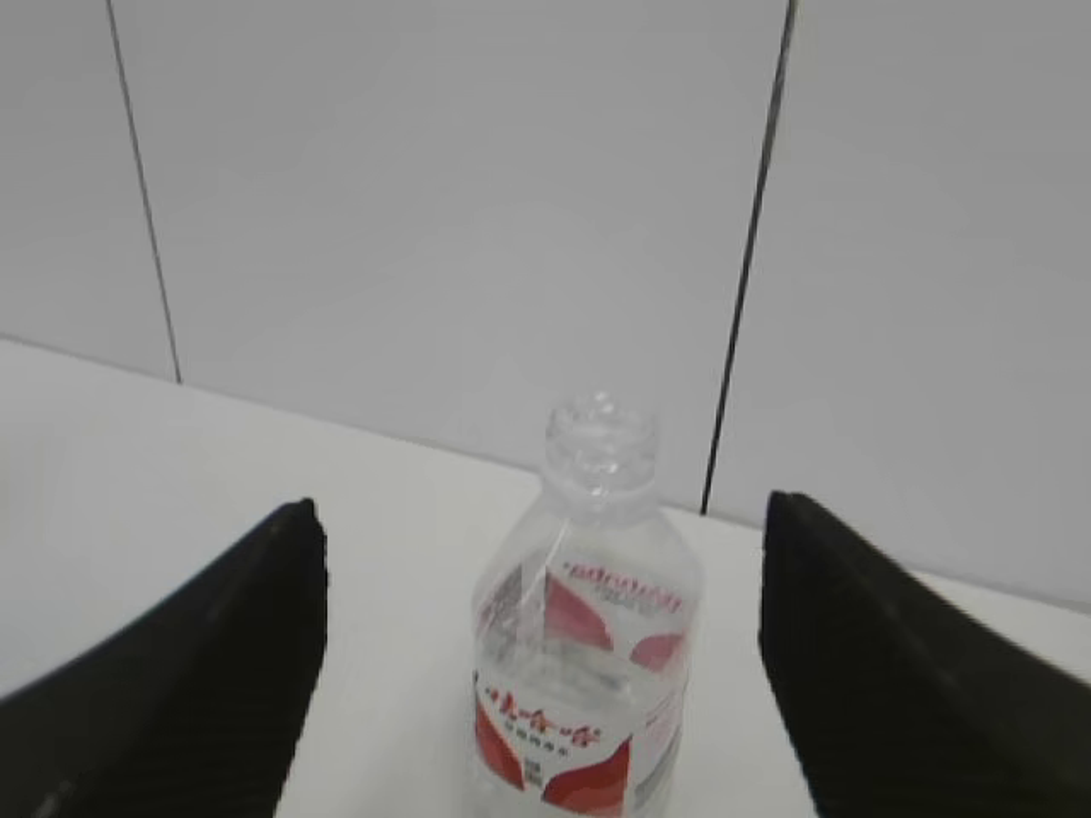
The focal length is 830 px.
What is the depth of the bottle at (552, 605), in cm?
23.2
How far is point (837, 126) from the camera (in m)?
0.398
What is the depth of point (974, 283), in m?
0.413
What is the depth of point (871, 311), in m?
0.435
